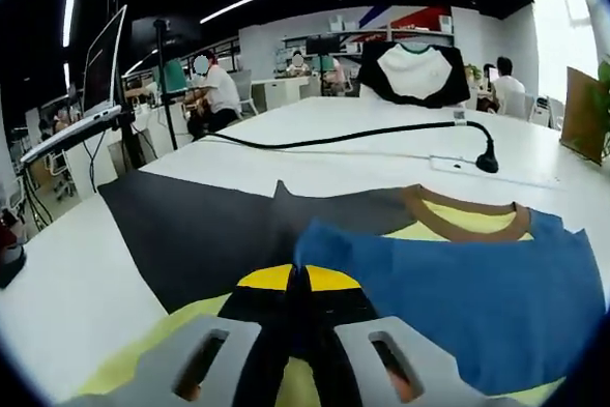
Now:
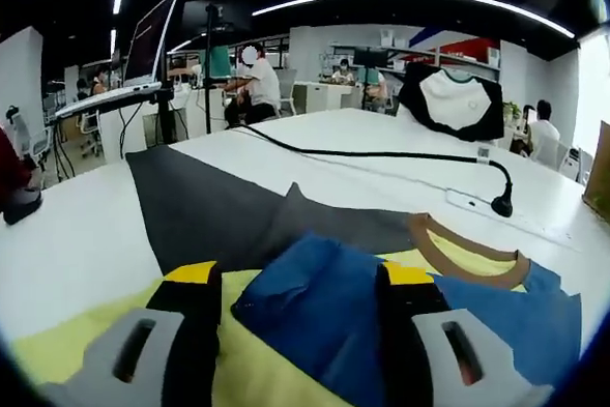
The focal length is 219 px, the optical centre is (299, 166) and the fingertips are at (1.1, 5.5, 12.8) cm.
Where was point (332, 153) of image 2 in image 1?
[306, 144]
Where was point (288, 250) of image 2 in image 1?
[296, 250]
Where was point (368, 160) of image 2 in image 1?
[344, 143]
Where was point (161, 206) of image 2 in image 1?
[145, 234]
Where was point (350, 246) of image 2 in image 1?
[354, 234]
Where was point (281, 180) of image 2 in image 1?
[264, 181]
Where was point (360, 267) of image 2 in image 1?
[374, 252]
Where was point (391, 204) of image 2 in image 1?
[381, 182]
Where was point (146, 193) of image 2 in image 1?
[127, 223]
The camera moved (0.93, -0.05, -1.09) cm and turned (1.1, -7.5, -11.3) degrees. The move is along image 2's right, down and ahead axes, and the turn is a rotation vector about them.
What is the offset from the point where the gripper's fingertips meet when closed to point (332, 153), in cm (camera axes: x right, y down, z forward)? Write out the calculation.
In image 1: (306, 144)
Lens distortion: small
Corrected for the turn = (306, 144) rotated by (-1.1, 7.5, 11.3) degrees = (339, 153)
Parallax in x = 339 - 332 = 7 px, too small to triangulate
Estimated depth ≈ 32.3 cm
Right of the camera = (x - centre x) × depth / focal length = (332 - 299) × 32.3 / 219 = 4.9 cm
Down from the camera = (y - centre y) × depth / focal length = (153 - 166) × 32.3 / 219 = -1.9 cm
Offset = (right, down, depth) - fingertips = (4.9, -1.9, 32.3) - (1.1, 5.5, 12.8) = (3.8, -7.4, 19.5) cm
Would the fingertips close on that exact spot? no
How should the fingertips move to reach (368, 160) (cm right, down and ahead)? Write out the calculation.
In image 1: (344, 143)
Lens distortion: too large to triangulate
Estimated depth ≈ 34.3 cm
Right of the camera ≈ 11.2 cm
Down from the camera ≈ -1.1 cm
Offset = (right, down, depth) - fingertips = (11.2, -1.1, 34.3) - (1.1, 5.5, 12.8) = (10.1, -6.6, 21.5) cm
Would the fingertips close on that exact spot? no
